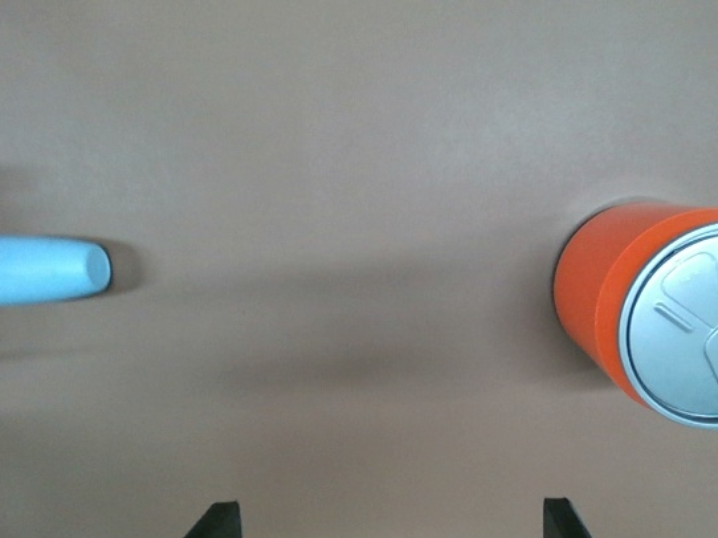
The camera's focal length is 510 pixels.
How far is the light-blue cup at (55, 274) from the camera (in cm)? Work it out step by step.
Actual size ≈ 6.9 cm
Endpoints: (55, 237), (55, 301)
Size in the image = 301 - 237 = 64 px
Depth = focal length × actual size / size in the image = 510 × 6.9 / 64 = 55.0 cm
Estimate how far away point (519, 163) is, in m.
0.557
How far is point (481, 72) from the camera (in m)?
0.535
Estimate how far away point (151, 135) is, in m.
0.562
